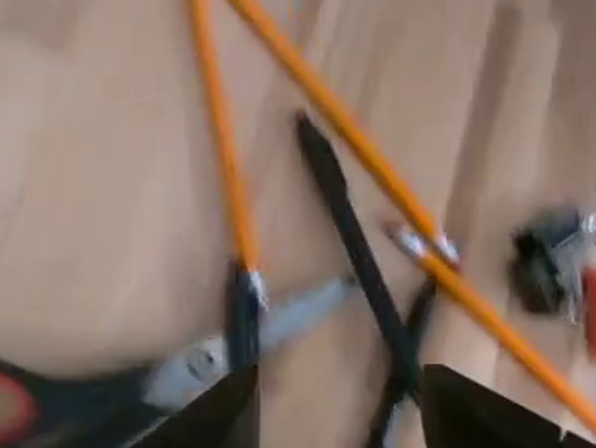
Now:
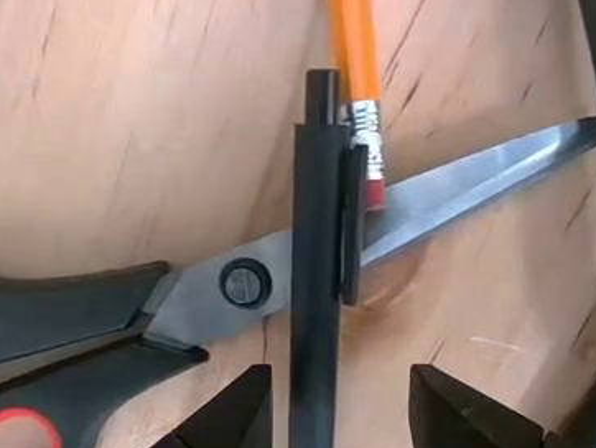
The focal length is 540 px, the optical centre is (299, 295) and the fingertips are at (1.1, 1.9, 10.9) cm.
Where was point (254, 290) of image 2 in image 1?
[204, 365]
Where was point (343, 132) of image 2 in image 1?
[246, 286]
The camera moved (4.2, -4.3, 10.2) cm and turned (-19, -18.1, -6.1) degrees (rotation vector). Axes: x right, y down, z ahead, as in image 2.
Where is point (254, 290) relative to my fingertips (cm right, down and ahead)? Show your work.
In image 1: (204, 365)
Lens distortion: small
Corrected for the turn = (204, 365) rotated by (19, 18.1, 6.1) degrees = (380, 182)
Parallax in x = 380 - 254 = 126 px
Pixels from centre = 380 - 299 = 81 px
Depth = (focal length * move right - pixels from centre * move ahead) / parallax = (540 * 4.2 - 81 * 10.2) / 126 = (2268 - 826.2) / 126 = 1441.8 / 126 = 11.4 cm
Right of the camera = (x - centre x) * depth / focal length = (254 - 299) * 11.4 / 540 = -0.9 cm
Down from the camera = (y - centre y) * depth / focal length = (290 - 295) * 11.4 / 540 = -0.1 cm
From the fingertips = (right, down, depth) - fingertips = (-0.9, -0.1, 11.4) - (1.1, 1.9, 10.9) = (-2.0, -2.0, 0.5) cm
Between the fingers? maybe
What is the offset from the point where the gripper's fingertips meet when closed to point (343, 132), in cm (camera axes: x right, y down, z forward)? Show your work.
In image 1: (246, 286)
Lens distortion: small
Corrected for the turn = (246, 286) rotated by (19, 18.1, 6.1) degrees = (434, 99)
Parallax in x = 434 - 343 = 91 px
Pixels from centre = 434 - 299 = 135 px
Depth = (focal length * move right - pixels from centre * move ahead) / parallax = (540 * 4.2 - 135 * 10.2) / 91 = (2268 - 1377) / 91 = 891 / 91 = 9.8 cm
Right of the camera = (x - centre x) * depth / focal length = (343 - 299) * 9.8 / 540 = 0.8 cm
Down from the camera = (y - centre y) * depth / focal length = (132 - 295) * 9.8 / 540 = -3.0 cm
From the fingertips = (right, down, depth) - fingertips = (0.8, -3.0, 9.8) - (1.1, 1.9, 10.9) = (-0.3, -4.9, -1.1) cm
Between the fingers? no
